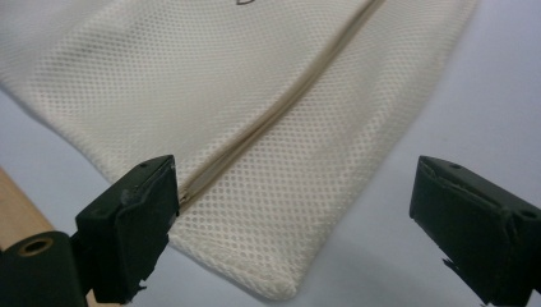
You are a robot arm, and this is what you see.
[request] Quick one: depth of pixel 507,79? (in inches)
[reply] 7.3
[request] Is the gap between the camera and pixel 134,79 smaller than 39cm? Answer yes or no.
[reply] yes
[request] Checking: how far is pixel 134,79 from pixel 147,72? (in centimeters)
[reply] 1.1
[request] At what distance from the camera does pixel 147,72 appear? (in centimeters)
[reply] 21.0
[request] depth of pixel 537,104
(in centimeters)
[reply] 17.5
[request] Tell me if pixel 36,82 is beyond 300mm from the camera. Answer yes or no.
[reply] no
